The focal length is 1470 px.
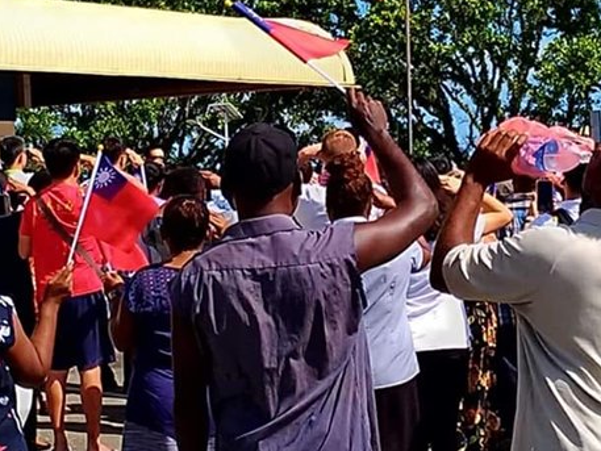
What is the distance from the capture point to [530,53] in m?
37.7

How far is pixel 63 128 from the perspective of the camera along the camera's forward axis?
41260 mm

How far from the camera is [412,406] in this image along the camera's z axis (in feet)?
19.7

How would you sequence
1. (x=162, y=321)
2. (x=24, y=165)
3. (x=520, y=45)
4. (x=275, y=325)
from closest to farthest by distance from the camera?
1. (x=275, y=325)
2. (x=162, y=321)
3. (x=24, y=165)
4. (x=520, y=45)

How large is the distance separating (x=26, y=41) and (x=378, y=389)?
891 cm

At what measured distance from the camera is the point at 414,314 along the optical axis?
6817mm

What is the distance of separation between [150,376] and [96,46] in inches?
360

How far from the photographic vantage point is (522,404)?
4164 millimetres

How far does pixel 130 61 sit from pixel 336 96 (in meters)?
19.8

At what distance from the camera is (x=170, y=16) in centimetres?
1579

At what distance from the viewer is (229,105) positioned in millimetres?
31687

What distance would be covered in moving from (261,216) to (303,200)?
329 centimetres

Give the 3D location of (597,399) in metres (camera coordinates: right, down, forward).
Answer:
(0.81, 0.47, 3.97)

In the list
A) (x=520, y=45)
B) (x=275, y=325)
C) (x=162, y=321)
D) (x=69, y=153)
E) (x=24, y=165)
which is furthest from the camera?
(x=520, y=45)

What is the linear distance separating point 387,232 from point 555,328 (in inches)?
21.6

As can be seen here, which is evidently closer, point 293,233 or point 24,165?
point 293,233

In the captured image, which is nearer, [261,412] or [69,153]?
[261,412]

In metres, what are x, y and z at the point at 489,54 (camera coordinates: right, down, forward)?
(4.90, -4.43, 37.93)

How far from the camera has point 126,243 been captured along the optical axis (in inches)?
247

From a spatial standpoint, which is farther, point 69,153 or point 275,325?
point 69,153

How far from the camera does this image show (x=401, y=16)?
3650 centimetres

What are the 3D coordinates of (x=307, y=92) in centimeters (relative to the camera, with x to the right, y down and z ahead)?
(17, -343, 3779)

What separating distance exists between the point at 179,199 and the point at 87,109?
35923mm
